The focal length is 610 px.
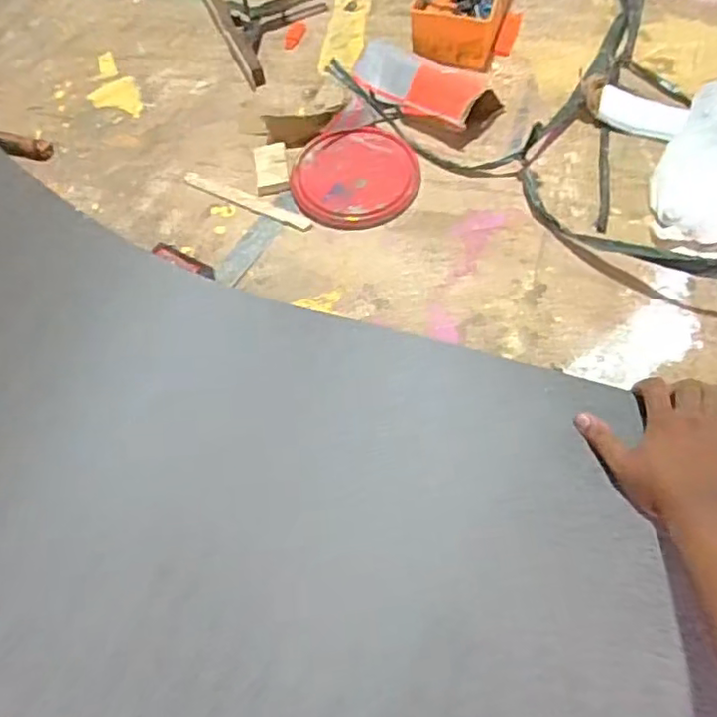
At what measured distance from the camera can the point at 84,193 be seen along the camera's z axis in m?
0.89

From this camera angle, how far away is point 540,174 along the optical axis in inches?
33.19

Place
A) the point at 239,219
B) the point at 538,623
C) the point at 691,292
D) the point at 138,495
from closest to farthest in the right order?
the point at 538,623
the point at 138,495
the point at 691,292
the point at 239,219

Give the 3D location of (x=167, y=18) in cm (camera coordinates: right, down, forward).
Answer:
(-34.0, -60.5, 109.4)

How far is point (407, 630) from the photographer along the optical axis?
0.56m

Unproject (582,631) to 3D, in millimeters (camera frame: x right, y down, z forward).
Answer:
(209, 254, 556)

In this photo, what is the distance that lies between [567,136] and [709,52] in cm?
28.0

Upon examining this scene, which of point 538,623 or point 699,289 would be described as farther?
point 699,289

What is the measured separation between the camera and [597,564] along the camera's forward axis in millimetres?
579

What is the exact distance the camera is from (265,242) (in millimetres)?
823

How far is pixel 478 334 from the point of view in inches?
28.73

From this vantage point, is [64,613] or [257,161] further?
[257,161]

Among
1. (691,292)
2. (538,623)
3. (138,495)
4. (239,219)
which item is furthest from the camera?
(239,219)

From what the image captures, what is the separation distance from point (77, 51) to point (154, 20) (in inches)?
5.76

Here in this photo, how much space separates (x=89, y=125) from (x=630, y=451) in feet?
2.98

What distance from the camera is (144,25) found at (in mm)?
1087

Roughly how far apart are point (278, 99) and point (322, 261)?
33.7cm

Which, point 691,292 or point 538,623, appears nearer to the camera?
point 538,623

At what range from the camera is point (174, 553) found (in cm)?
61.6

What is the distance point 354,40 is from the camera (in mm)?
1018

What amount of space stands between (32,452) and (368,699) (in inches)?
16.34

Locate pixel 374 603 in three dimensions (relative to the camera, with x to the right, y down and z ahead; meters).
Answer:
(0.016, 0.235, 0.578)

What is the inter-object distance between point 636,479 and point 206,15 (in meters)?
1.03
